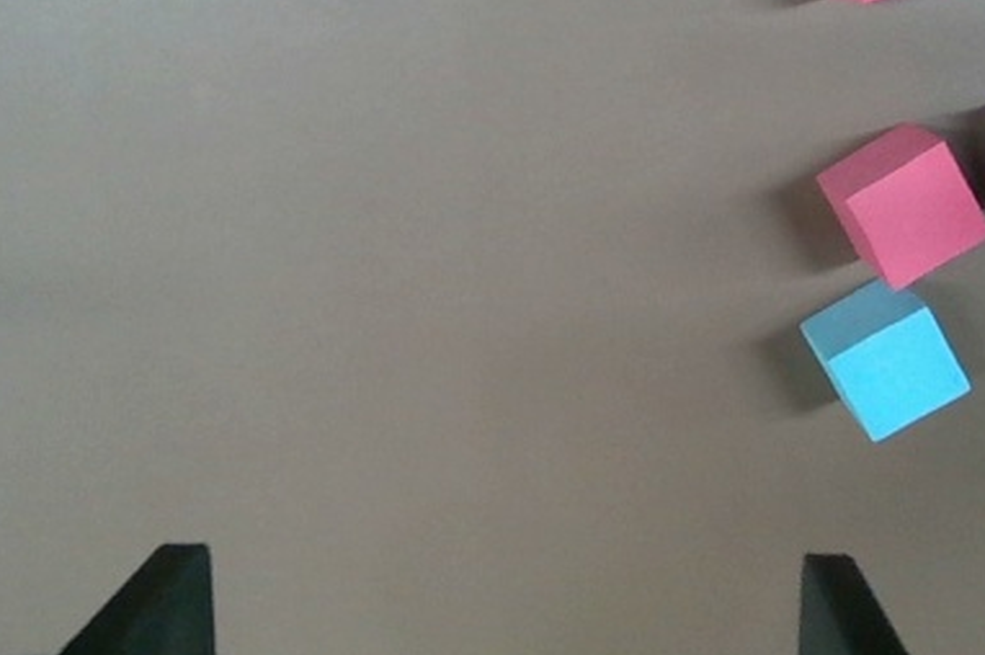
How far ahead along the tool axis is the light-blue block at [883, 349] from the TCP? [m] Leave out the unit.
0.374
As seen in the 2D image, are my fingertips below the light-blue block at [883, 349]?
yes
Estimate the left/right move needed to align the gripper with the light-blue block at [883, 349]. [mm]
177 right
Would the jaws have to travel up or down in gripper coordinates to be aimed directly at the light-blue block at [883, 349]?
down
